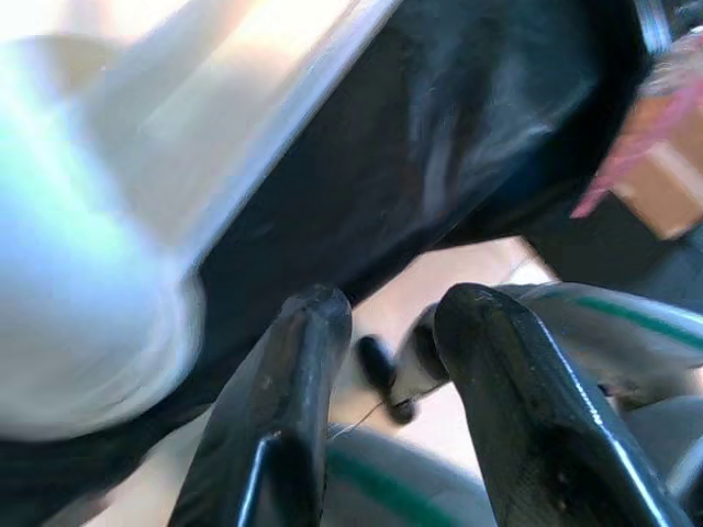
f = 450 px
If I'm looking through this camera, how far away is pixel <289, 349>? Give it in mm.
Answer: 70 mm
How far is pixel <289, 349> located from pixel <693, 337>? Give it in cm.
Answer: 36.5 cm
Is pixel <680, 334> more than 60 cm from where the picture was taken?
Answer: Nope
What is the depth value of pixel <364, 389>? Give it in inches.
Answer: 32.4 in
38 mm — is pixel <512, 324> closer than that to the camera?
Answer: Nope
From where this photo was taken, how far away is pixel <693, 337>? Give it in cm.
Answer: 32.2 cm
